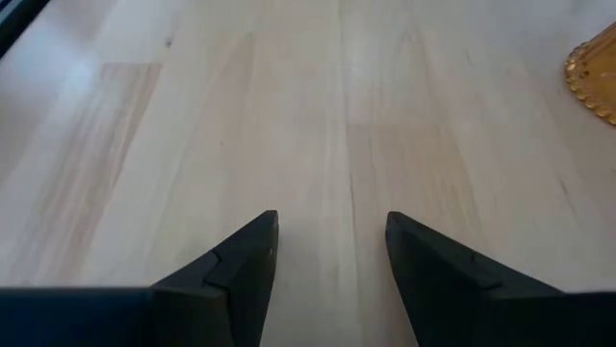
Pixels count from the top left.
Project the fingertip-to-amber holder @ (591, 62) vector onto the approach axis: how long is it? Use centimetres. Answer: 5.8cm
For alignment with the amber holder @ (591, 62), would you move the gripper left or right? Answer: Right
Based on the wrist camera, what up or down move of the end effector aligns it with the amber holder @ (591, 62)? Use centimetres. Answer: 5.3cm up
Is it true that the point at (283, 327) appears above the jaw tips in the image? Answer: No
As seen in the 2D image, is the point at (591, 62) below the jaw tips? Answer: No
